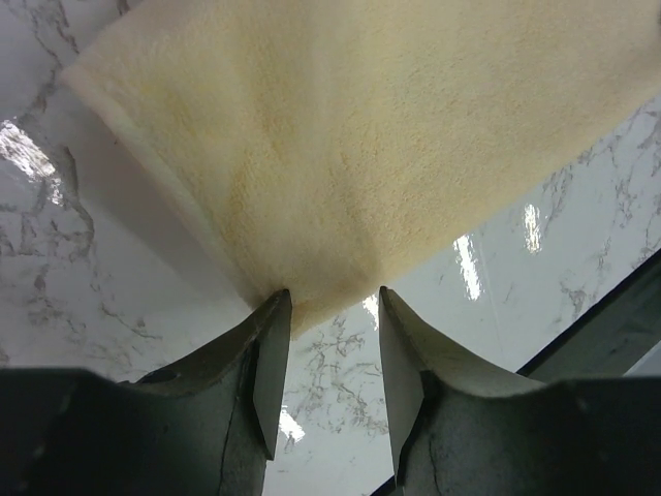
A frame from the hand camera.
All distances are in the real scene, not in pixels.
The vector from pixel (x=607, y=229) to pixel (x=311, y=309) has a length of 21.8 cm.
From the viewpoint of this photo, pixel (x=17, y=225) is 11.3 cm away.
The camera depth at pixel (x=311, y=309) is 16.1 cm.
Of pixel (x=181, y=29) and pixel (x=448, y=334), the camera is farther from pixel (x=448, y=334).
A string stretched from pixel (x=448, y=334) to pixel (x=29, y=59) would measure 21.2 cm.
Comparing how far pixel (x=29, y=59) and pixel (x=607, y=229) are from the camera, the farther is pixel (x=607, y=229).
